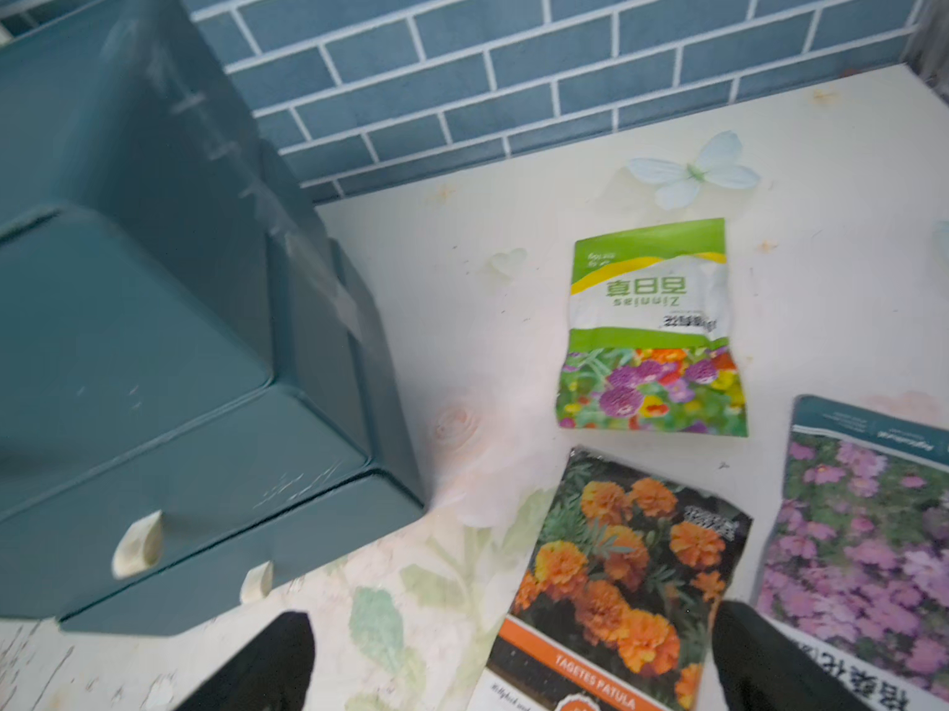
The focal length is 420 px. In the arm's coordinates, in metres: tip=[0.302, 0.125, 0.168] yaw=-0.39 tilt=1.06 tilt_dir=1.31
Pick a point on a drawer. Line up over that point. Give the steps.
Drawer: pixel (365, 508)
Going straight down, the gripper lands at: (571, 655)
Offset right in the picture ≈ -0.108 m
Offset up in the picture ≈ 0.066 m
Picture right, in the arm's axes = (cos(yaw), sin(yaw)) = (cos(-0.39), sin(-0.39)) = (0.925, -0.380)
Picture up, in the arm's axes = (-sin(yaw), cos(yaw)) = (0.380, 0.925)
Move = offset right × picture right + offset up × picture up = -0.108 × (0.925, -0.380) + 0.066 × (0.380, 0.925) = (-0.075, 0.102) m
Goal = tip + move = (0.302, 0.125) + (-0.075, 0.102) = (0.227, 0.227) m
Distance to move = √((-0.075)² + 0.102²) = 0.127 m
Already lined up (within 0.02 m)? 0.127 ≥ 0.02, so no
